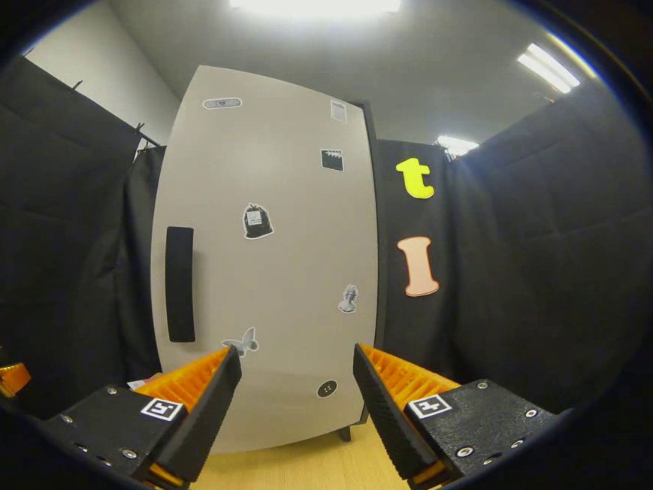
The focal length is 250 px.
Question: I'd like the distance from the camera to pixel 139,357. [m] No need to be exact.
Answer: About 0.62m.

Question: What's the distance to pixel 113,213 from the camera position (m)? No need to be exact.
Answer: About 0.71m.

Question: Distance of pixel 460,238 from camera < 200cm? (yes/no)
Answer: Yes.

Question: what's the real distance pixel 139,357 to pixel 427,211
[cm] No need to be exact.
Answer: About 148cm.

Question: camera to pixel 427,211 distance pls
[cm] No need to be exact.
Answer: About 111cm.

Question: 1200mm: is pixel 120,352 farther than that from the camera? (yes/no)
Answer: No.

